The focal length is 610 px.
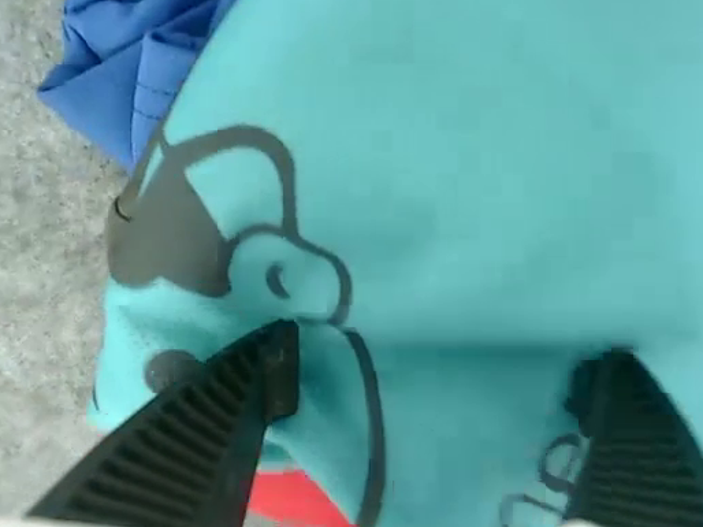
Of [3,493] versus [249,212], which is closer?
[249,212]

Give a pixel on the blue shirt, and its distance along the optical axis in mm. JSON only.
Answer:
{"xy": [149, 7], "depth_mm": 135}

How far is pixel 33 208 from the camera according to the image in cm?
17.4

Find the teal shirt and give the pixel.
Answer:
(478, 117)

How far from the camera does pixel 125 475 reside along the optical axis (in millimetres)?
87

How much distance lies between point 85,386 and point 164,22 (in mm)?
118

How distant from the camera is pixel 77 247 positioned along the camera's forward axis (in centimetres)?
17.8

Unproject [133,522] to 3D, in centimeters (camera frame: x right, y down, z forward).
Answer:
(-2.8, 3.3, 8.1)

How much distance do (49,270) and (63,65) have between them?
0.220ft

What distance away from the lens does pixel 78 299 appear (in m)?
0.184

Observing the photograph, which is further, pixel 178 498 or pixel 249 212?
pixel 249 212

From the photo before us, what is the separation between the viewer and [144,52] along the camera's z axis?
5.08 inches

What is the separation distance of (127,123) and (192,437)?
81 mm

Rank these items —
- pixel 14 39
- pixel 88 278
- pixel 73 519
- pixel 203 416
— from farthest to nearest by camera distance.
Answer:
pixel 88 278 → pixel 14 39 → pixel 203 416 → pixel 73 519

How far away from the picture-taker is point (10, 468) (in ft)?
0.678

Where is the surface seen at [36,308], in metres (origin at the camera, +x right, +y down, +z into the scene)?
(-0.095, 0.014, 0.186)

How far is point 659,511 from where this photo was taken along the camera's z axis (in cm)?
8.4

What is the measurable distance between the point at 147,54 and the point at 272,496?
99 millimetres

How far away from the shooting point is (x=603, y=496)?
8.7cm
